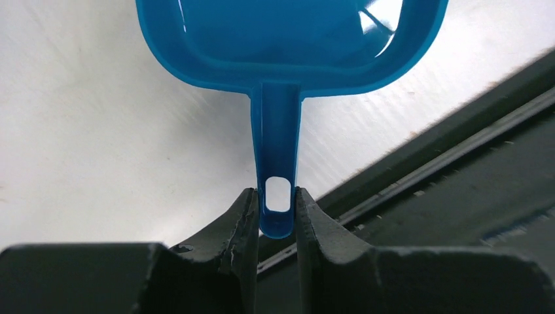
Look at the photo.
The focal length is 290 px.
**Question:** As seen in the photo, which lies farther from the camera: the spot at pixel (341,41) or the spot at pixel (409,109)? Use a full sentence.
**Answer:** Of the pair the spot at pixel (341,41) and the spot at pixel (409,109), the one farther out is the spot at pixel (409,109).

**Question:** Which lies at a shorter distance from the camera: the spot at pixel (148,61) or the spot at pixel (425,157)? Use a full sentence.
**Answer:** Between the spot at pixel (148,61) and the spot at pixel (425,157), the lens is nearest to the spot at pixel (148,61).

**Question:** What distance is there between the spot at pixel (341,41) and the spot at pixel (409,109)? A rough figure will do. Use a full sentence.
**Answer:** The distance from the spot at pixel (341,41) to the spot at pixel (409,109) is 55 mm.

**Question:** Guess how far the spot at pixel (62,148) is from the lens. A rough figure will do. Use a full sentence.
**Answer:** In camera coordinates, the spot at pixel (62,148) has a depth of 177 mm.

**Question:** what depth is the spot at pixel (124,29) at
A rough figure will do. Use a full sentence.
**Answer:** The camera sees the spot at pixel (124,29) at a depth of 143 mm.

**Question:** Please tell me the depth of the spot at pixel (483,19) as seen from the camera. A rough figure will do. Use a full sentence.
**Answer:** From where the picture was taken, the spot at pixel (483,19) is about 133 mm away.

